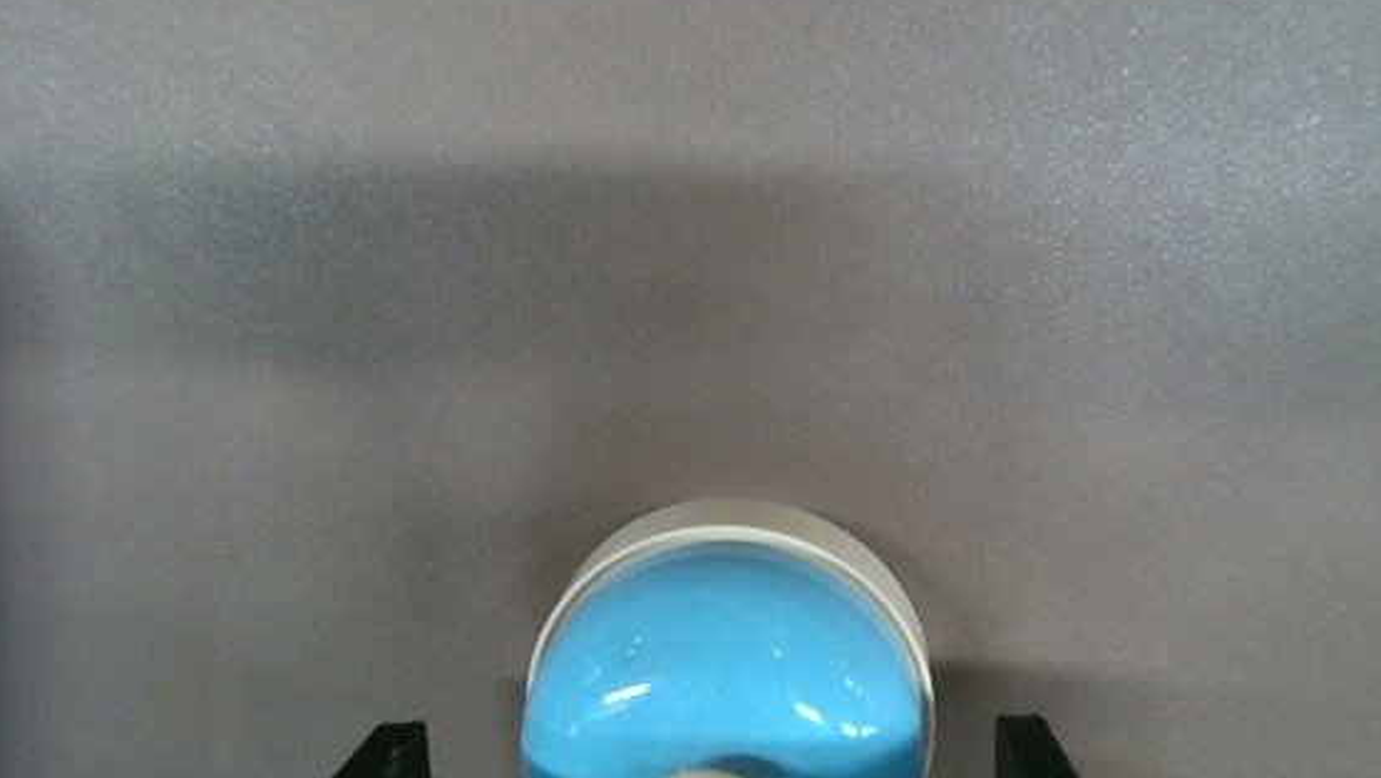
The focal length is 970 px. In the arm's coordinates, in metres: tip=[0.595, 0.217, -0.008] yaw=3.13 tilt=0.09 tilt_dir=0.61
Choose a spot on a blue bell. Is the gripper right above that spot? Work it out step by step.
Blue bell: pixel (726, 741)
Spot straight below the gripper: (712, 736)
Gap right in the image ~ 0.008 m
Gap up in the image ~ 0.023 m
Image right, in the arm's axes = (cos(yaw), sin(yaw)) = (cos(3.13), sin(3.13)) = (-1.000, 0.012)
Image up, in the arm's axes = (-sin(yaw), cos(yaw)) = (-0.012, -1.000)
Move = gap right * image right + gap up * image up = 0.008 * (-1.000, 0.012) + 0.023 * (-0.012, -1.000) = (-0.008, -0.023) m
Target = tip + move = (0.595, 0.217) + (-0.008, -0.023) = (0.587, 0.194) m
Length of the move = sqrt((-0.008)**2 + (-0.023)**2) = 0.024 m
Lined up (within 0.02 m)? 0.024 >= 0.02, so no
